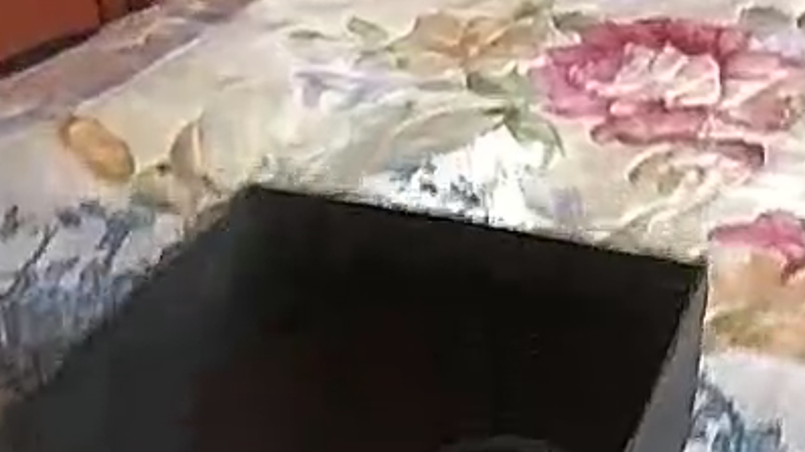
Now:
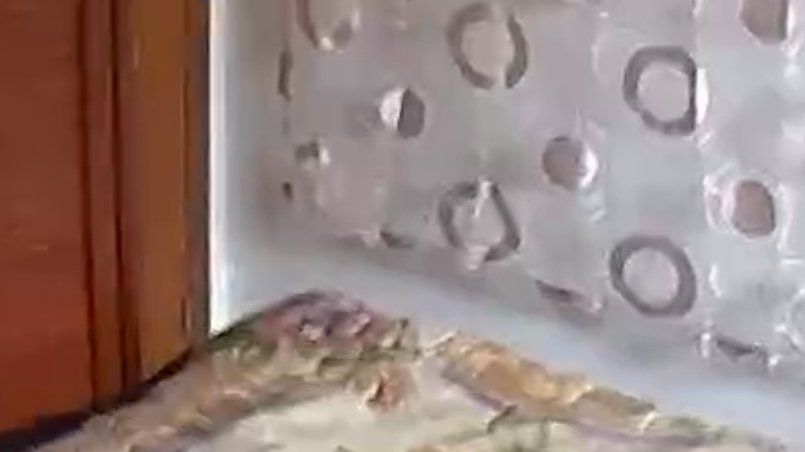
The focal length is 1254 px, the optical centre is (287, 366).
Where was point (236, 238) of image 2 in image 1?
out of view
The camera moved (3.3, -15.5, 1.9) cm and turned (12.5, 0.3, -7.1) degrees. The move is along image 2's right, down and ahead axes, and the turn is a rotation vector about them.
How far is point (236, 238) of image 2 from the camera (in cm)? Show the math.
In image 1: out of view, so can't triangulate
Depth by eye: about 250.6 cm
